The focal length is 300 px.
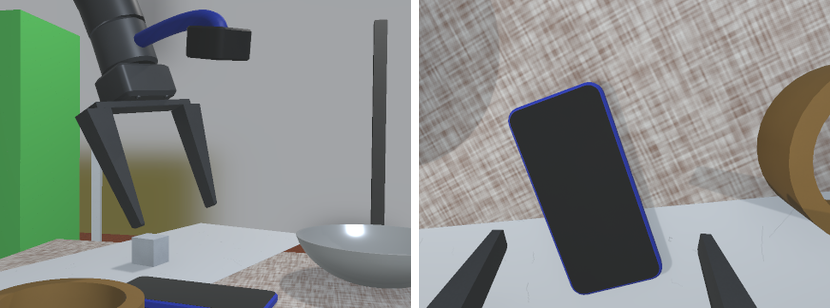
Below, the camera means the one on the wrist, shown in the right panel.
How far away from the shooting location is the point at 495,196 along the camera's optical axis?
0.22 meters

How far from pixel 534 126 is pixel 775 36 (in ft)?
0.54

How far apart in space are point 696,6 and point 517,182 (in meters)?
0.17

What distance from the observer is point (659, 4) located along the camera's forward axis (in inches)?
7.49

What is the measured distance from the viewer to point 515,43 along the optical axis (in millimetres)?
203

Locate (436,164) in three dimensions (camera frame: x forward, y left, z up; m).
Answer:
(0.224, 0.143, -0.008)

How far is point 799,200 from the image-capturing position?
155mm

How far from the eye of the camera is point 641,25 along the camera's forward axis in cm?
19.3

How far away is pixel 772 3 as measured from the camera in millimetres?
184

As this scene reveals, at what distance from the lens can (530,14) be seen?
0.653ft

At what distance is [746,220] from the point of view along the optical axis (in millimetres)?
208

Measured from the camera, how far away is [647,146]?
0.677 ft

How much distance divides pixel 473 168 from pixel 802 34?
240 mm

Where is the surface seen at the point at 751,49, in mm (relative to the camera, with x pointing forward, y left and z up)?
(190, -80, 66)

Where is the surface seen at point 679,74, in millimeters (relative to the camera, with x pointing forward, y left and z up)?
(196, -36, 52)

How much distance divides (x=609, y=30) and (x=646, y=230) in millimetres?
136

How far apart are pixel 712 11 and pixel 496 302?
0.27 meters

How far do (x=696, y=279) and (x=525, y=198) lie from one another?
140 millimetres
